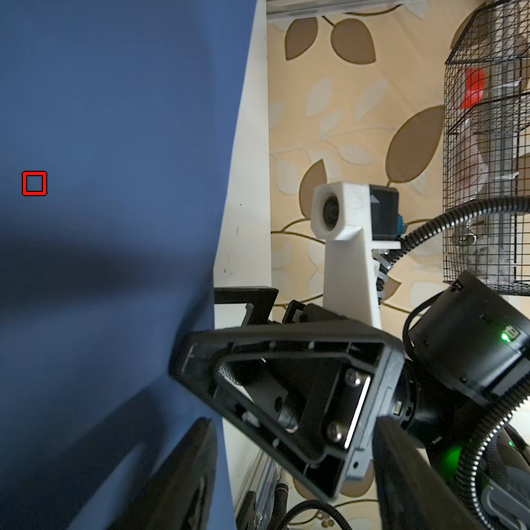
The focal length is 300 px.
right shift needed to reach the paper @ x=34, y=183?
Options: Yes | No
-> No
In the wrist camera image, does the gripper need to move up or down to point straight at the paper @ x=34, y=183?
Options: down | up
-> up
